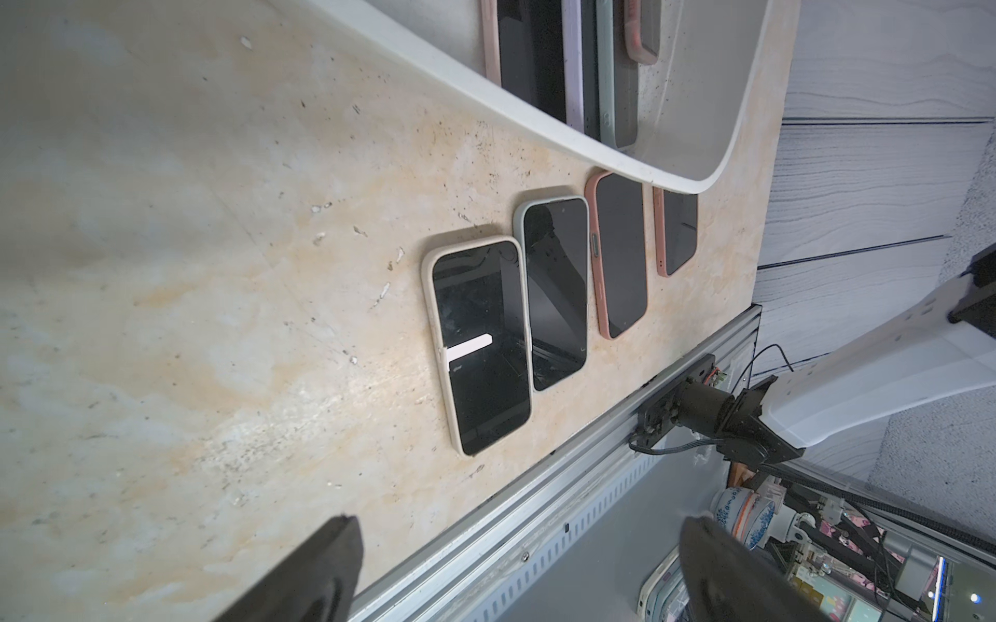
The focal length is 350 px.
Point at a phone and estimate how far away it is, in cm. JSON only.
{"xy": [472, 275], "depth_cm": 22.9}
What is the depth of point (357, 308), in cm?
19.8
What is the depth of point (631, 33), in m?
0.240
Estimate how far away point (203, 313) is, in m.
0.156
